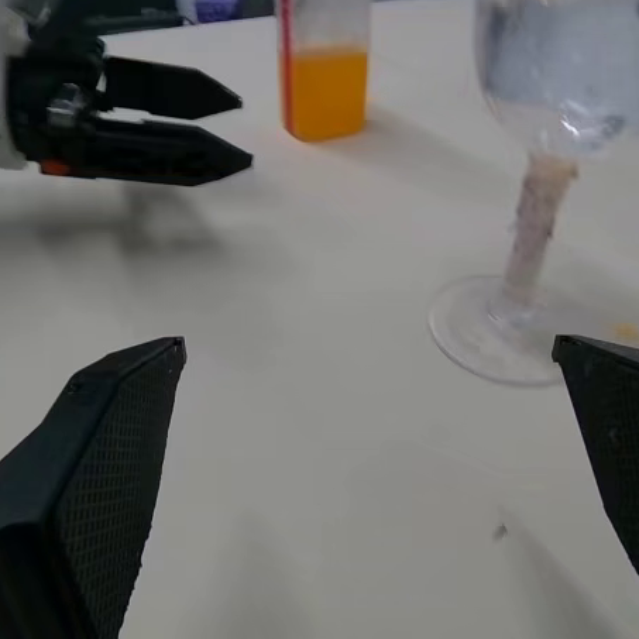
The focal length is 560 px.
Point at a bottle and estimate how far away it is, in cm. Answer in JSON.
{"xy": [323, 0], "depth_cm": 33.6}
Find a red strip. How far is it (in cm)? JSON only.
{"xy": [285, 67], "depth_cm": 35.9}
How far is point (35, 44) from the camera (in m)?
0.24
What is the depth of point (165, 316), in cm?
24.1
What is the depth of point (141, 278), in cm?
26.1
